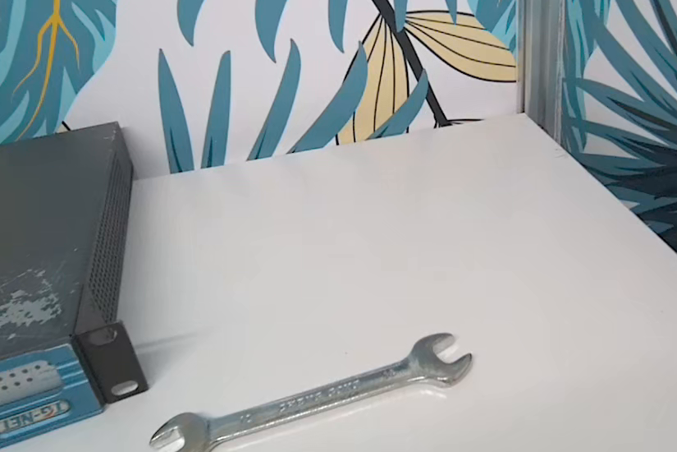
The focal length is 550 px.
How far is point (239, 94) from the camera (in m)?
0.511
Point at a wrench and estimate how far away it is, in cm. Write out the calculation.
Location: (200, 432)
Endpoints: (179, 443), (442, 359)
Span in pixels = sqrt((442 - 179)^2 + (443 - 359)^2) = 276 px
True span ≈ 12.6 cm
Depth = focal length * true span / span in pixels = 550 * 12.6 / 276 = 25.1 cm
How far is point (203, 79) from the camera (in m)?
0.497
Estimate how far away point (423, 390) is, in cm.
26.8
